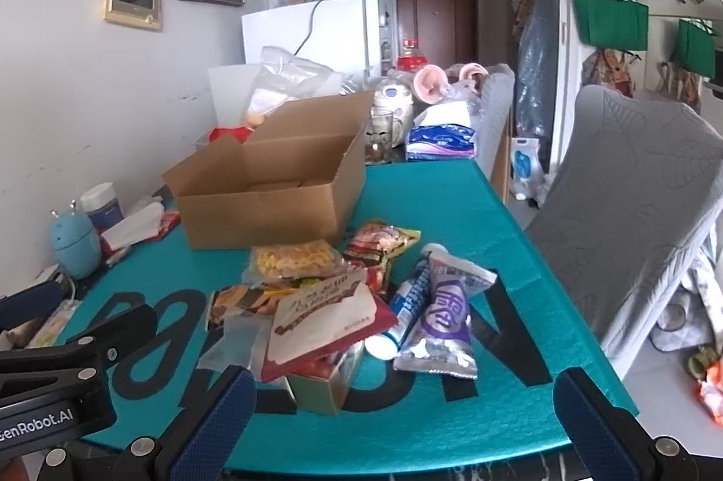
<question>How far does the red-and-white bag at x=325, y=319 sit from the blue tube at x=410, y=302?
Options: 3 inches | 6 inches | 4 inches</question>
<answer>4 inches</answer>
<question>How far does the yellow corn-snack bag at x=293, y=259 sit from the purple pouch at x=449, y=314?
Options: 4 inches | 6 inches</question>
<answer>6 inches</answer>
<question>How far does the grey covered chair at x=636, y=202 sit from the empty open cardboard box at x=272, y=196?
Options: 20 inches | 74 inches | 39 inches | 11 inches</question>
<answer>20 inches</answer>
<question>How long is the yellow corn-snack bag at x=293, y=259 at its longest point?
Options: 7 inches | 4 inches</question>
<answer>4 inches</answer>
